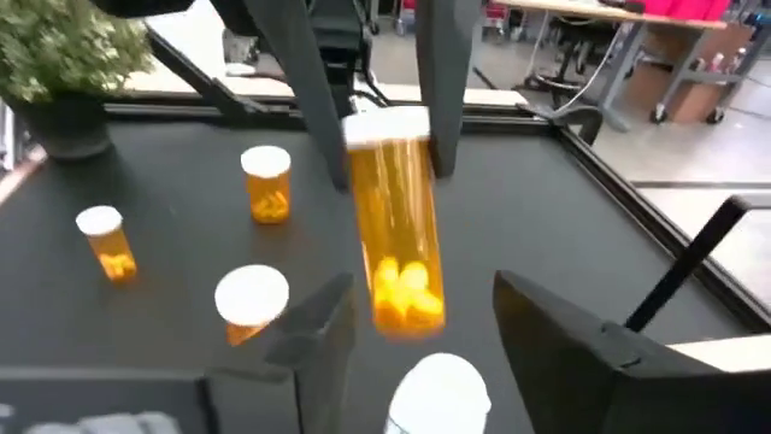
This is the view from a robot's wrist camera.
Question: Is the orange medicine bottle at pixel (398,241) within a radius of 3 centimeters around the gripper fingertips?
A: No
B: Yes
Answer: B

